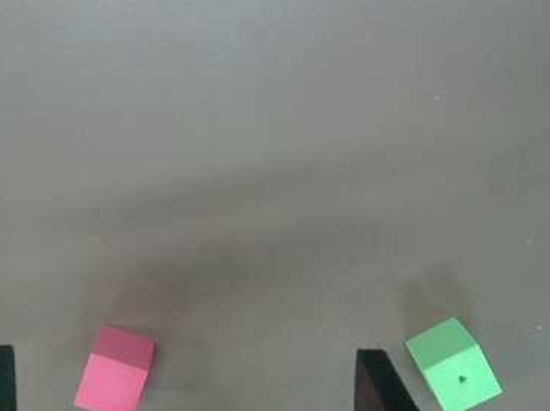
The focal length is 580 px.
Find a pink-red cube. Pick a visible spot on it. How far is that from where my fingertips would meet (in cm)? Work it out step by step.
Where the fingertips would meet: at (187, 361), depth ~ 16.4 cm
Pink-red cube: at (121, 356), depth ~ 56.6 cm
Ahead = object depth - fingertip depth = 56.6 - 16.4 = 40.2 cm
Right of the fingertips ~ -9.0 cm
Down from the fingertips ~ 14.7 cm
Total distance = sqrt(ahead**2 + right**2 + down**2) = sqrt(40.2**2 + (-9.0)**2 + 14.7**2) = 43.7 cm
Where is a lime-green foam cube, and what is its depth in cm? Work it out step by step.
Pixel: (446, 352)
Opposite edges: (426, 382), (482, 351)
Span in the image = sqrt((482 - 426)**2 + (382 - 351)**2) = 64 px
Actual span ~ 6.3 cm
Distance = focal length * actual span / span in the image = 580 * 6.3 / 64 = 57.1 cm
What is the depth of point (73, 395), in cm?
62.2
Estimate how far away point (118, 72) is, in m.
0.567
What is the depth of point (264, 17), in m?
0.562
